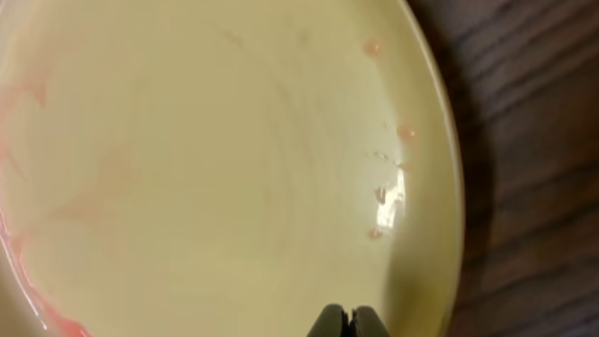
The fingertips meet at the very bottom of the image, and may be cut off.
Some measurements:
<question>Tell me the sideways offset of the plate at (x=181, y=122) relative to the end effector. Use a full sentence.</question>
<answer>Laterally, the plate at (x=181, y=122) lies away from the gripper tips by 4.8 cm left.</answer>
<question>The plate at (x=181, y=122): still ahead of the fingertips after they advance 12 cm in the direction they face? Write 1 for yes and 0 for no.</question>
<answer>0</answer>
